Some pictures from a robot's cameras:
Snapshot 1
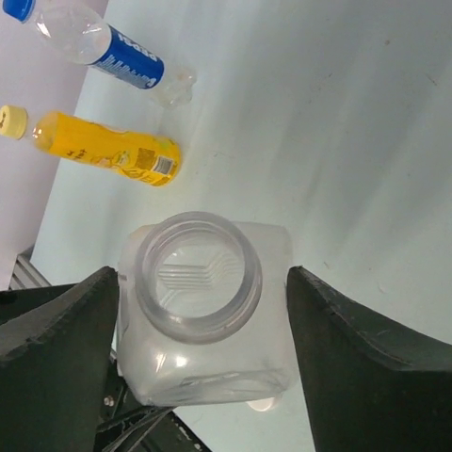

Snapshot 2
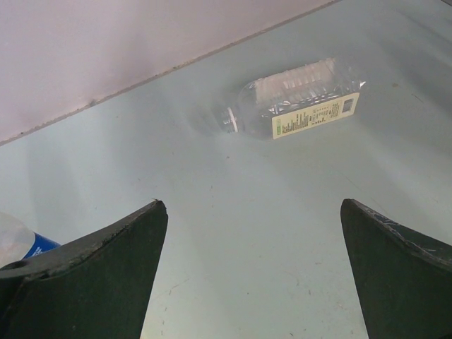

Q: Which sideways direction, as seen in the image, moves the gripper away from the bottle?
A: Left.
